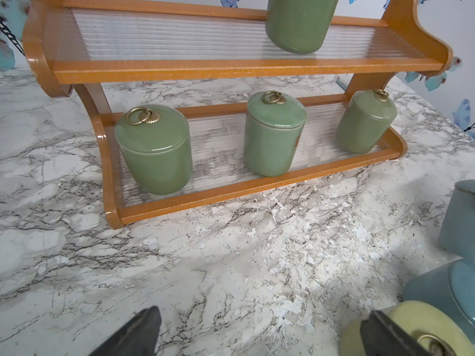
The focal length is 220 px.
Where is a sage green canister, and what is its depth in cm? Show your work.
Position in the image: (298, 23)
Edge pixels: (265, 26), (328, 26)
Span in pixels = 328 − 265 = 63 px
Physical span ≈ 7.1 cm
Distance from the camera = focal length × physical span ÷ span in pixels = 220 × 7.1 ÷ 63 = 24.8 cm
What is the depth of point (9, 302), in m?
0.210
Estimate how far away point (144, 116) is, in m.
0.229
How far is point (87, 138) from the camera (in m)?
0.331
